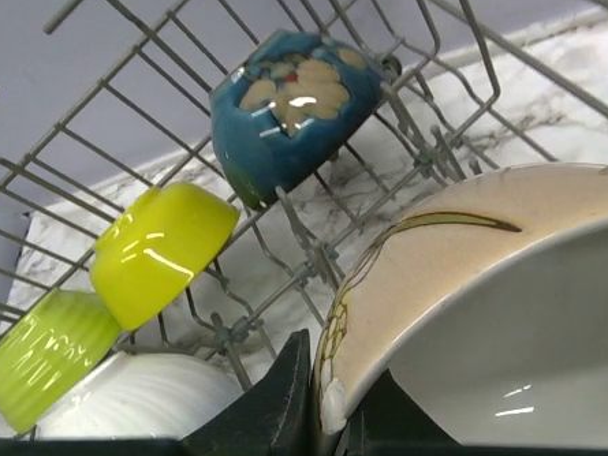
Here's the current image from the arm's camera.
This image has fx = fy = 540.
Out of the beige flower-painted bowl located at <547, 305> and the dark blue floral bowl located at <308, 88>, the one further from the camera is the dark blue floral bowl.
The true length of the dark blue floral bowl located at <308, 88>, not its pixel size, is 10.5 centimeters.
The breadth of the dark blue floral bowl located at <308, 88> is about 7.3 centimeters.
